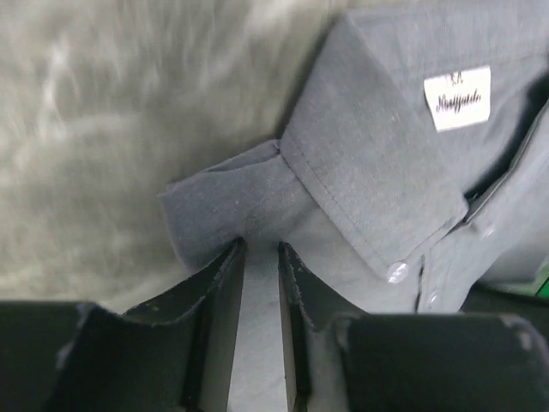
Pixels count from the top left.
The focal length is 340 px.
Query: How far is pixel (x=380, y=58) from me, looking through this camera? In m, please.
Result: about 0.13m
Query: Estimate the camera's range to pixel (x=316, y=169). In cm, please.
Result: about 14cm
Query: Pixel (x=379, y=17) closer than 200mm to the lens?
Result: yes
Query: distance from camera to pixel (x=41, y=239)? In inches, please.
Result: about 4in
